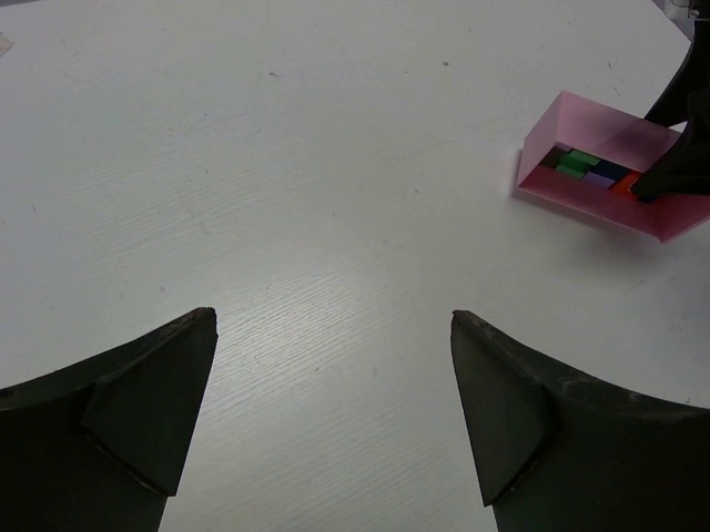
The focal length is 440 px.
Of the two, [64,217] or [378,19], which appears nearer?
[64,217]

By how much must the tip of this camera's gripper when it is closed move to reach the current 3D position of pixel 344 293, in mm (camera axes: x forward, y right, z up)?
(238, 3, -4)

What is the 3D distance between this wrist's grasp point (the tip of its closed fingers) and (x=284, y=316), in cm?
22.7

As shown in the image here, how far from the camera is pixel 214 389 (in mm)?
339

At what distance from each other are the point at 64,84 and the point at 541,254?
49.7 cm

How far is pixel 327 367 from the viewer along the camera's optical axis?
0.360 m

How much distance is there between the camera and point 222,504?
0.311m

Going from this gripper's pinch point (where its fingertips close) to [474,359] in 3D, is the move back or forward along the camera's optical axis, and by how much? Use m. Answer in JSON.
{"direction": "back", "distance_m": 0.029}

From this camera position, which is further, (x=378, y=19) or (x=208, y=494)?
(x=378, y=19)

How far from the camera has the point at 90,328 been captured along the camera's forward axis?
1.114 ft

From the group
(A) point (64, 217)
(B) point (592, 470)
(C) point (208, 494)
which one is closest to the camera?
(B) point (592, 470)

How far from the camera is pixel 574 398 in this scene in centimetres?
7.3

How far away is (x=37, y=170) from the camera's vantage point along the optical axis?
0.379 metres

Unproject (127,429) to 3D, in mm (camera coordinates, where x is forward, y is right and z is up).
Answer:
(92, -47, -34)

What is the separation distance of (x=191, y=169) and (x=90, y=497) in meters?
0.366

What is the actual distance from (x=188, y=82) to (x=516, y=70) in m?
0.385

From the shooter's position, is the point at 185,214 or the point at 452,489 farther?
the point at 185,214

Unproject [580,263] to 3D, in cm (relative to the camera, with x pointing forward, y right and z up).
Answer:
(44.3, 24.0, 0.7)

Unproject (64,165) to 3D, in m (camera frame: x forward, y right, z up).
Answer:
(0.385, -0.252, 0.093)

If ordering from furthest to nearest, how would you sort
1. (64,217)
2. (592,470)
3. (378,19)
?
(378,19) → (64,217) → (592,470)

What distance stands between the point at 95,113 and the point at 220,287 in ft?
0.698

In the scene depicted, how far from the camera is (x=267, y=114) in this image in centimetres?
44.3

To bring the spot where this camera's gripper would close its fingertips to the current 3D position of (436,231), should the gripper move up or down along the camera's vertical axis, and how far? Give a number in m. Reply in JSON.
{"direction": "up", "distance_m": 0.055}

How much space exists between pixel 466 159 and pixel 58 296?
40.5 centimetres

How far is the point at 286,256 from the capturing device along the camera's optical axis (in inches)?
15.37

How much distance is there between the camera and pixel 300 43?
48.6cm

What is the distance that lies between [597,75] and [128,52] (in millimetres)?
559
